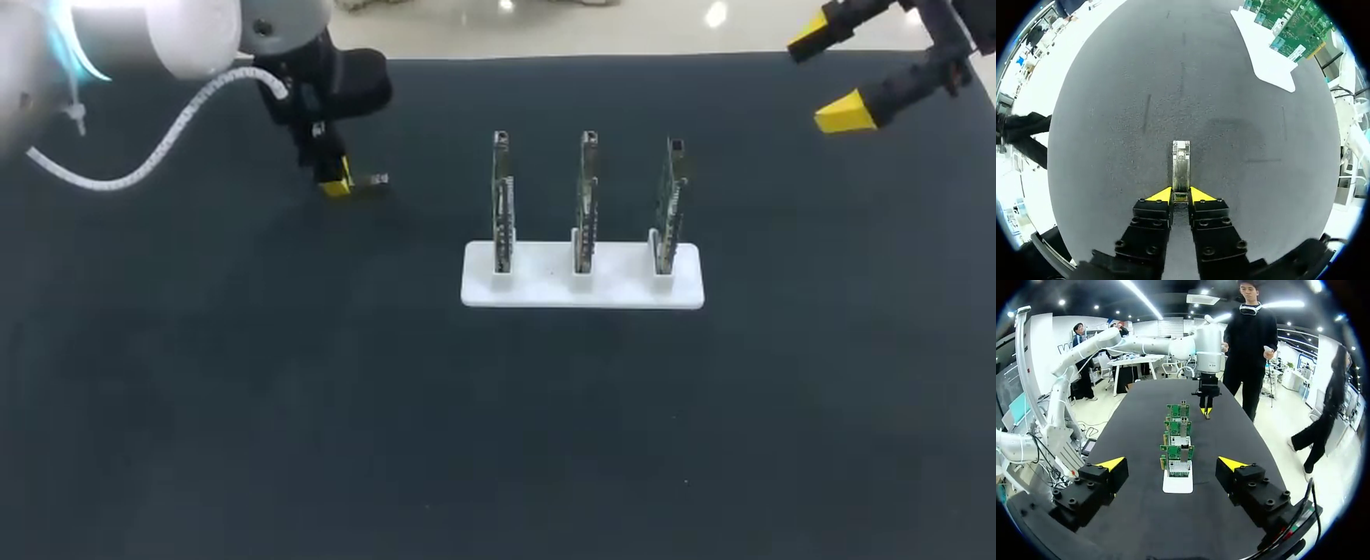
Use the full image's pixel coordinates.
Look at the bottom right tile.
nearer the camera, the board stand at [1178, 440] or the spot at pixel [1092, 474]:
The spot at pixel [1092, 474].
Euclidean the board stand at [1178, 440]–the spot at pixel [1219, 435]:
8.2 in.
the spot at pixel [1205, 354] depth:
15.6 in.
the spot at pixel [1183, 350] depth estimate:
16.3 in.
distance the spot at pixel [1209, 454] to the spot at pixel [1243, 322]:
42.9 in.
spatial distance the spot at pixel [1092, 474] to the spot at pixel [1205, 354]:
18.0 in.
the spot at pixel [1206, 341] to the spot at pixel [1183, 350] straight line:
3.6 in.
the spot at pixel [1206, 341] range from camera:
14.7 in.
